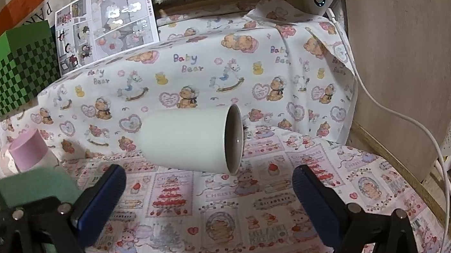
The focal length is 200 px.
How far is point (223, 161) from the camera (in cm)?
18.6
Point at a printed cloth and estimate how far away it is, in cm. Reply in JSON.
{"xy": [185, 240], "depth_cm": 15.4}
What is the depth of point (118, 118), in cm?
27.5
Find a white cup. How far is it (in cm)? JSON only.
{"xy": [188, 139], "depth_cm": 19.9}
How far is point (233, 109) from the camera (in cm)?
22.6
